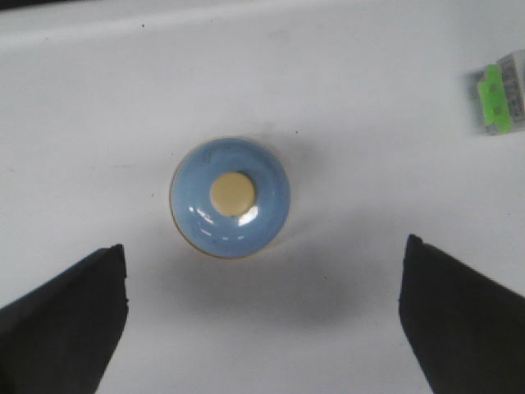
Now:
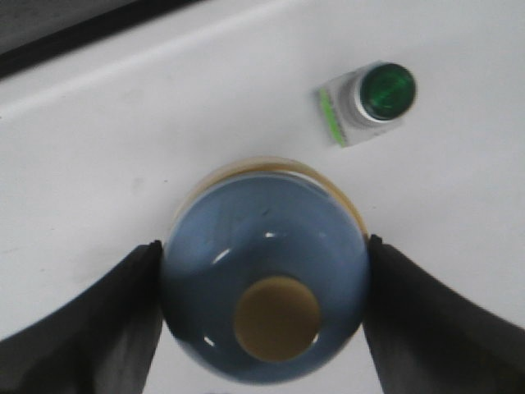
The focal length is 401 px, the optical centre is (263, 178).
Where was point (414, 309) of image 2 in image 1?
on the gripper
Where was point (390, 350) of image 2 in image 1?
on the gripper
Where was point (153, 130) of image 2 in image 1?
[295, 76]
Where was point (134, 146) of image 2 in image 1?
[273, 87]
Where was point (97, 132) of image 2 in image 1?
[239, 64]
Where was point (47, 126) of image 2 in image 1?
[192, 47]
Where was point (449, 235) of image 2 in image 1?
out of view
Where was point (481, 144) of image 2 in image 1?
out of view
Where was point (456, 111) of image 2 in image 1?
out of view
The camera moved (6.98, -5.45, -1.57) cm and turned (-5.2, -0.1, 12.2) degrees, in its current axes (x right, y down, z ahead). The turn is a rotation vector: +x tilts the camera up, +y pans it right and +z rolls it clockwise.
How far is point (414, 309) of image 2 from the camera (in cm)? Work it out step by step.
Same point in image 1: it moves with the camera, so can't triangulate
Depth by eye ≈ 8.6 cm
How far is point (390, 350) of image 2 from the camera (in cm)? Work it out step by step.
Same point in image 1: it moves with the camera, so can't triangulate
Depth by eye ≈ 9.8 cm
